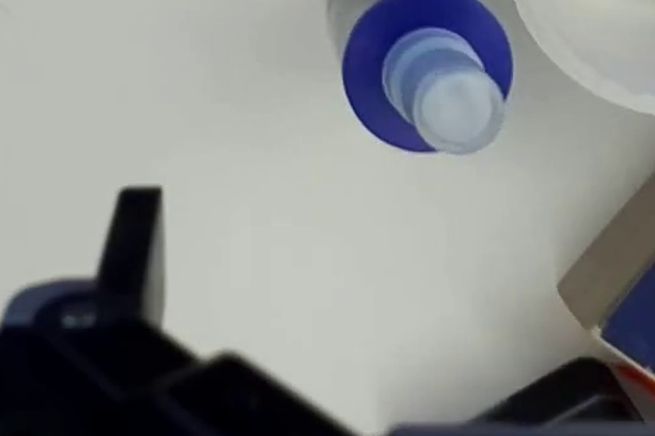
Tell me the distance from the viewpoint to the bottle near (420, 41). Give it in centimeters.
The bottle near (420, 41) has a depth from the camera of 26.5 cm.
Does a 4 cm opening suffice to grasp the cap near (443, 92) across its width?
yes
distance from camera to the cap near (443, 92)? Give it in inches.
The range from the camera to the cap near (443, 92) is 9.5 in.
